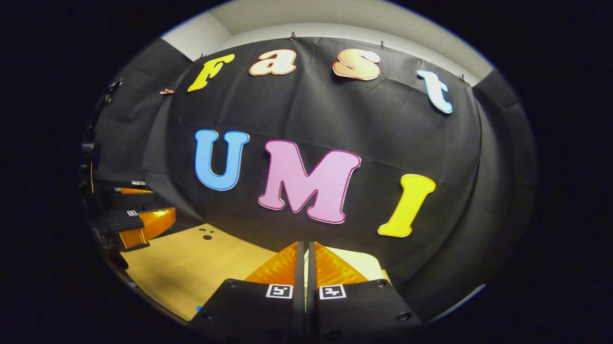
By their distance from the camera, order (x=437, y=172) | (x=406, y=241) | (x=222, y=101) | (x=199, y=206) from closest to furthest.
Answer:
(x=437, y=172), (x=406, y=241), (x=222, y=101), (x=199, y=206)

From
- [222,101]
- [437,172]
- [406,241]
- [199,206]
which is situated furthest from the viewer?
[199,206]

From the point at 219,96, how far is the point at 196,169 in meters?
0.412

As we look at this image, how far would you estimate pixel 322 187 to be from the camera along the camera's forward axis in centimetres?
54.6

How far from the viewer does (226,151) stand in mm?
593

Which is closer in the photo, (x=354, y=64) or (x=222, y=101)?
(x=354, y=64)

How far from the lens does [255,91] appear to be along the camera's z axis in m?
0.550

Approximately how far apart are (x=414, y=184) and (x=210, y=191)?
884 millimetres

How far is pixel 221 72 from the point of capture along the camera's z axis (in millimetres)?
543

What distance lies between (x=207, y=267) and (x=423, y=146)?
1.015 m

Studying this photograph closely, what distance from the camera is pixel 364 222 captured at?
1.754 ft

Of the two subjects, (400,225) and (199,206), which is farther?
(199,206)

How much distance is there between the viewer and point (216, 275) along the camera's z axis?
38.0 cm

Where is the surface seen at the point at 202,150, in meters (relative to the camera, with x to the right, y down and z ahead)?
(-0.486, -0.116, 0.597)

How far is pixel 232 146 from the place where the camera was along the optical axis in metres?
0.583

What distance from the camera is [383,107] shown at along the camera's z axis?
0.484 metres

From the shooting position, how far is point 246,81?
547mm

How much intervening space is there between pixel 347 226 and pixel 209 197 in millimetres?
658

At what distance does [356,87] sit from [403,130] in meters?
0.256

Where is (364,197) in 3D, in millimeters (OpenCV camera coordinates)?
(210, 106, 524)

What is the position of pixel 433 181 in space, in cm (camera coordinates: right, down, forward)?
(50.8, 3.8, 46.0)

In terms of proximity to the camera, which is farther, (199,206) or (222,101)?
(199,206)

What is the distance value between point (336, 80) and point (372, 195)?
525mm
